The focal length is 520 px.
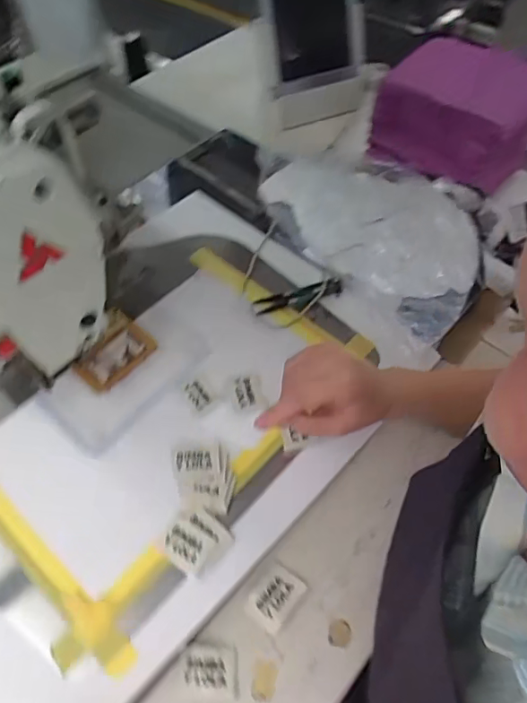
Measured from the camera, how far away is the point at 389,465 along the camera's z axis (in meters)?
0.489

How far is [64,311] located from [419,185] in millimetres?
479

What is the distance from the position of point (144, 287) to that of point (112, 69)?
2.525 ft

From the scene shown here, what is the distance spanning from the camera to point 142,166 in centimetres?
82.3

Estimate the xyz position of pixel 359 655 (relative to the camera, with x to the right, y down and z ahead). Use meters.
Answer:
(0.077, 0.243, 0.415)

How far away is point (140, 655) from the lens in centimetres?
39.9

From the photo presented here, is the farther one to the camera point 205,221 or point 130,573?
point 205,221

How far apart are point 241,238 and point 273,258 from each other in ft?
0.182

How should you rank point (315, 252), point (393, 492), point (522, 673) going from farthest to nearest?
point (315, 252), point (393, 492), point (522, 673)

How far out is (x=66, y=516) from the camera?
1.714ft

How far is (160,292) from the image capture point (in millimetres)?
595

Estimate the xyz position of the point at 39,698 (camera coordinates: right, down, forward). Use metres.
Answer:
(-0.164, 0.255, 0.380)

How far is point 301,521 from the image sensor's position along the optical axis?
46.7cm

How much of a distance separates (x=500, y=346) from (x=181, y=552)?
40.6 cm

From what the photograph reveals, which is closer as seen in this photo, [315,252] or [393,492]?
[393,492]

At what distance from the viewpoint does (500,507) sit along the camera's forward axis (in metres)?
0.282

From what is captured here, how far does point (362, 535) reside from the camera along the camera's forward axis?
46.8 centimetres

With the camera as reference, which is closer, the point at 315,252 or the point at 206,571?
the point at 206,571

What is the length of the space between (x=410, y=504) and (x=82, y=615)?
0.276m

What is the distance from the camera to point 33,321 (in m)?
0.396

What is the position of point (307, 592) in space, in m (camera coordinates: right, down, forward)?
(0.038, 0.204, 0.438)

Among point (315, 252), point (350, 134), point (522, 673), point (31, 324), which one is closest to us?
point (522, 673)

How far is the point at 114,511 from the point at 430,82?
63.8 centimetres
